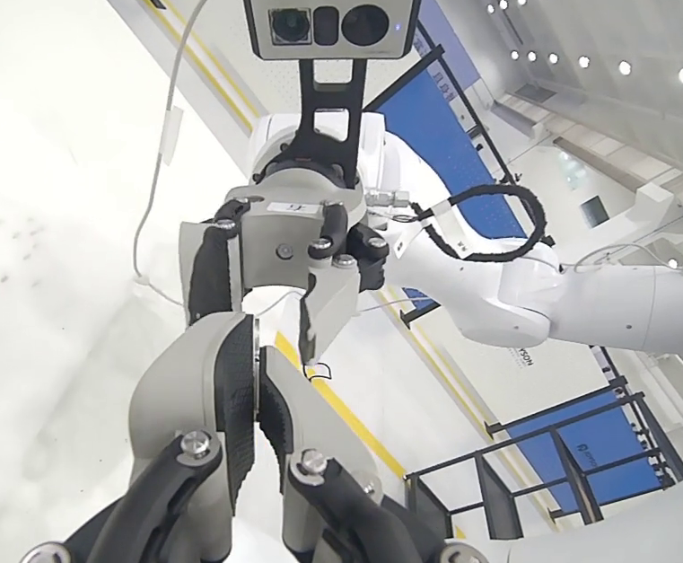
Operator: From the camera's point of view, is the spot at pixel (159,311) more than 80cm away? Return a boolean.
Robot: false
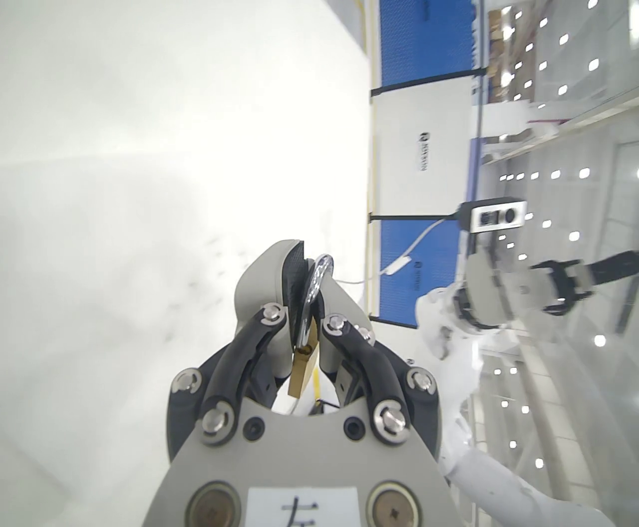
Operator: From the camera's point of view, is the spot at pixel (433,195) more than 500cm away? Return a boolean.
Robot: false
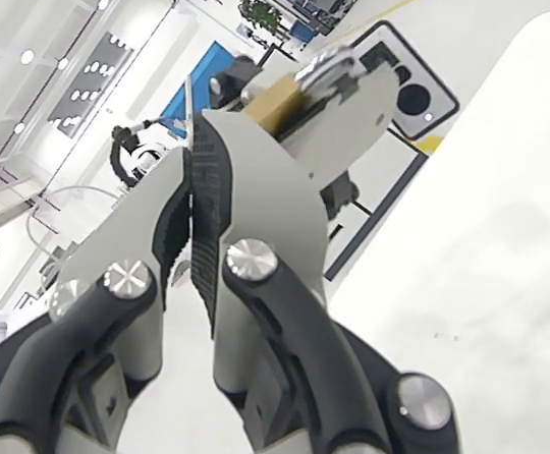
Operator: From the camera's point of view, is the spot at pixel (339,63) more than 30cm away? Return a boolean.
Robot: false
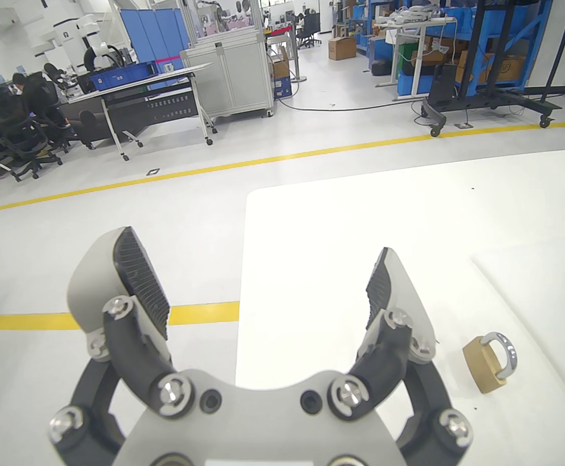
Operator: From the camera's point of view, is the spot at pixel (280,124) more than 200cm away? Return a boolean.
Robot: true
